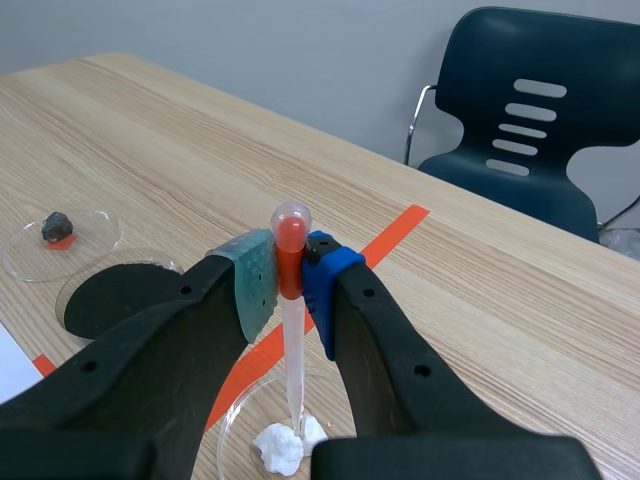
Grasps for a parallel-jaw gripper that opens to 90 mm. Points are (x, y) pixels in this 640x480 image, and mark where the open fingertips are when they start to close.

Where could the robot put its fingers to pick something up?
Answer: [[38, 232], [79, 237]]

